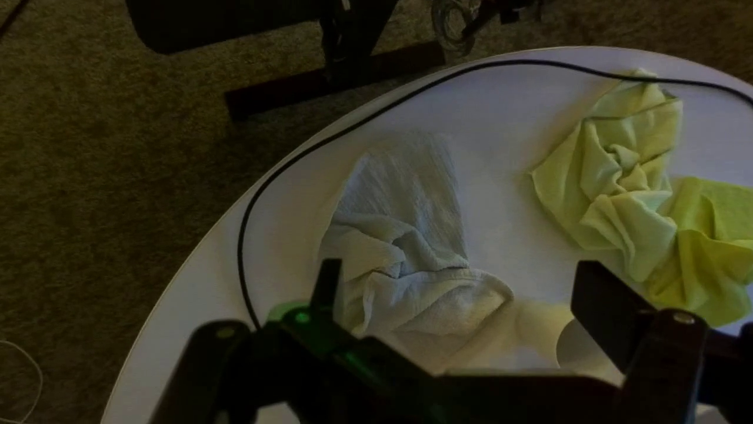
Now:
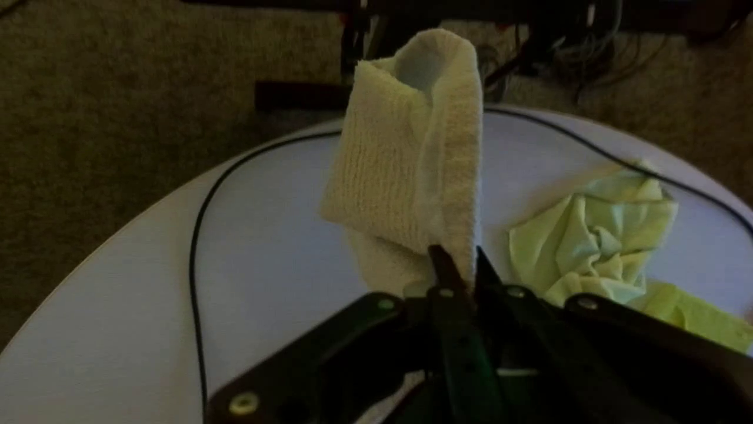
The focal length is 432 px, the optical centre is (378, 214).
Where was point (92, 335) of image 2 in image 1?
hidden
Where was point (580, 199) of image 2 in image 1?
[589, 124]
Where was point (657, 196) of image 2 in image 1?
[661, 99]
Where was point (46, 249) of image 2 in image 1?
[76, 316]
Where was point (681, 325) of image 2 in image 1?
[711, 212]
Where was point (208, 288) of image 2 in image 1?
[268, 312]
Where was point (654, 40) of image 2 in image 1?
out of view
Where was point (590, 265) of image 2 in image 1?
[616, 182]
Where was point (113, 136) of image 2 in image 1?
[102, 188]
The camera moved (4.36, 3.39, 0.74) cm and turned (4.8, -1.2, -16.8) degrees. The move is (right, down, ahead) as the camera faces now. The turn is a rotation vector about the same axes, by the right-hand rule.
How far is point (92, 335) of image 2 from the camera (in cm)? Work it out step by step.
Match in image 1: hidden, so can't triangulate
Depth ≈ 50.6 cm
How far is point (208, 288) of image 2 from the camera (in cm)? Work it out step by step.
Match in image 1: (268, 312)
Lens distortion: small
Without the rotation = (268, 312) rotated by (-4.8, 1.2, 16.8) degrees = (246, 314)
Parallax in x = 246 - 208 = 38 px
Pixels from centre = 246 - 378 = -132 px
Depth = (focal length × move right - pixels from centre × move ahead) / parallax = (432 × 4.36 - (-132) × 0.74) / 38 = (1883.52 - (-97.68)) / 38 = 1981.2 / 38 = 52.1 cm
